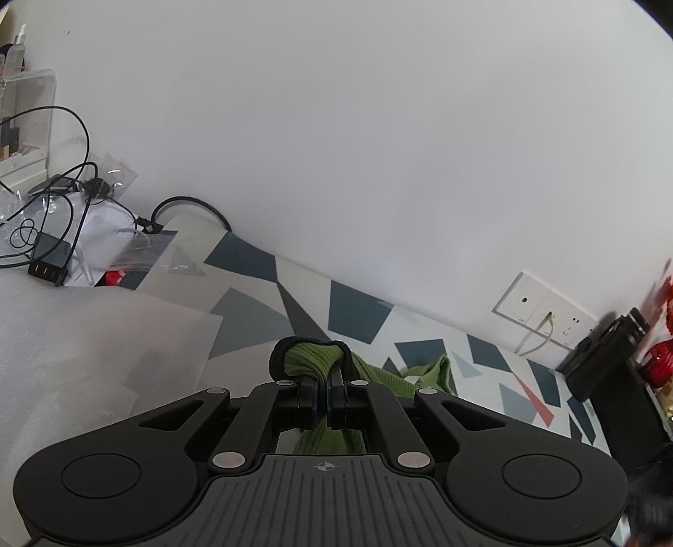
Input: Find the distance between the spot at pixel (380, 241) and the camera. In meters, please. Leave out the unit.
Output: 0.472
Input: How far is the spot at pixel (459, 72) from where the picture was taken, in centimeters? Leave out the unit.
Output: 30.0
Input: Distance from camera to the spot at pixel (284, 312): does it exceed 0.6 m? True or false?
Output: False.
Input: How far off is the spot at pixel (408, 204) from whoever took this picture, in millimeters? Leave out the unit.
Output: 432
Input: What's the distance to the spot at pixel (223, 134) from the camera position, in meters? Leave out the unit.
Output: 0.397
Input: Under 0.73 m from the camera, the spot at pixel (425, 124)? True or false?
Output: True.
